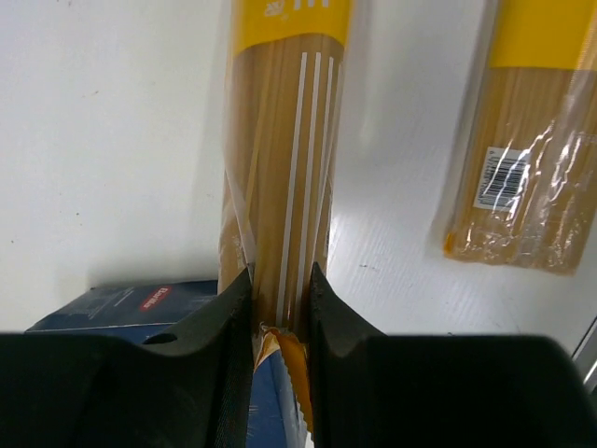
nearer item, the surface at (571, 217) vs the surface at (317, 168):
The surface at (317, 168).
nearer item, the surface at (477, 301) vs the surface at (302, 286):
The surface at (302, 286).
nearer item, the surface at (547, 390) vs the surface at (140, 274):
The surface at (547, 390).
